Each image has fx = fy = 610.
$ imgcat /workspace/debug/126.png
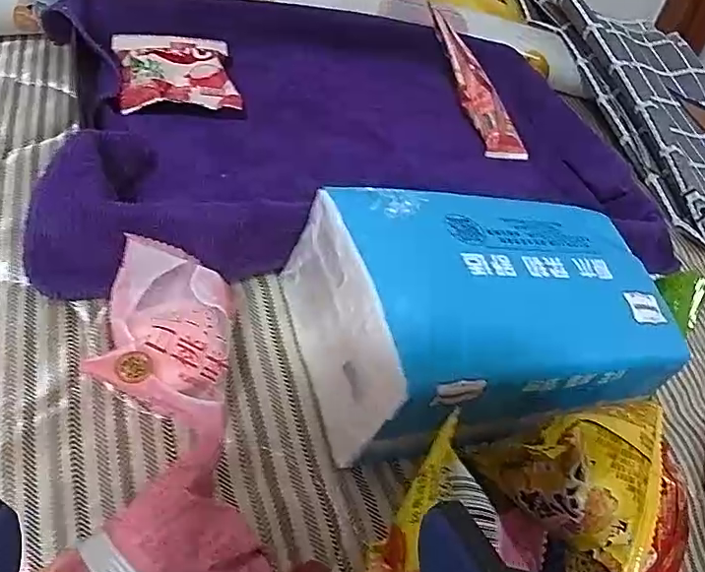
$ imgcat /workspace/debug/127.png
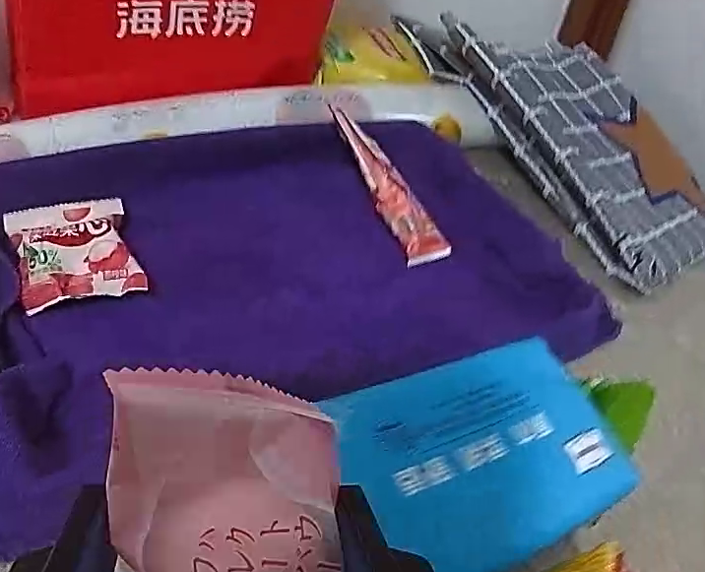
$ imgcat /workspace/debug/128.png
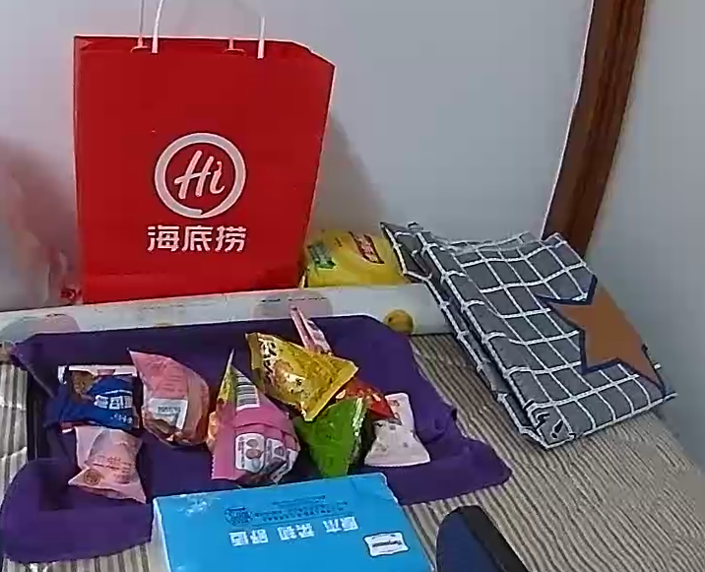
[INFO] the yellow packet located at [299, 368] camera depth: 18.4 inches
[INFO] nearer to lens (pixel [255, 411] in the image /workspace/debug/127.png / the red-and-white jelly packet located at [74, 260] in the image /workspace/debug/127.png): pixel [255, 411] in the image /workspace/debug/127.png
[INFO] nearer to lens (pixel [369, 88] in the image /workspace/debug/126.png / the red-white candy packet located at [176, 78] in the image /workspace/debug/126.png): the red-white candy packet located at [176, 78] in the image /workspace/debug/126.png
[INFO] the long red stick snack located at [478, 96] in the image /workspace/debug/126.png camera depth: 15.4 inches
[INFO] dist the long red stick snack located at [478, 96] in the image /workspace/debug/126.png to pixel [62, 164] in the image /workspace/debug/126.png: 11.1 inches
